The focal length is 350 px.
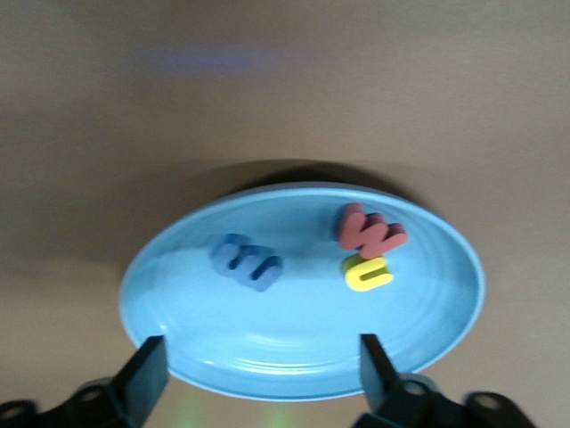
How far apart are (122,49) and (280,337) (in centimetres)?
19.2

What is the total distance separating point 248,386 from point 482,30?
0.250 m

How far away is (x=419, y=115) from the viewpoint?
141 mm

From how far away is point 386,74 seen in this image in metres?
0.130

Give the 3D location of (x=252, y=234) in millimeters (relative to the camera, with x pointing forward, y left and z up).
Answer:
(176, 17, -10)

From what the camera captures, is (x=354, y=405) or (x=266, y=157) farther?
(x=354, y=405)

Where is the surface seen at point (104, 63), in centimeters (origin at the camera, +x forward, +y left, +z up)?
(12.5, 6.7, 5.6)

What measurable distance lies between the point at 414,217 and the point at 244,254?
0.282 feet

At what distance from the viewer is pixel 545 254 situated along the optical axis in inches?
7.78

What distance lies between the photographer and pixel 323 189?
13.1cm

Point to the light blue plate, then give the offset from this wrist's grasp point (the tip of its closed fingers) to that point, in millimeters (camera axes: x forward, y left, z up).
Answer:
[303,348], offset (81, -22, -35)

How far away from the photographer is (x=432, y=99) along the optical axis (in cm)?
13.7

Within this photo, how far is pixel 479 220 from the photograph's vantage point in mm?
179

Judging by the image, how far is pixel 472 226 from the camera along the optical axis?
0.182 meters

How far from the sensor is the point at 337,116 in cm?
14.1

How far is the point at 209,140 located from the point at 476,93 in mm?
109

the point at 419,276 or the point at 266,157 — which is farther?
the point at 419,276

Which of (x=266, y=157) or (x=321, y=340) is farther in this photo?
(x=321, y=340)
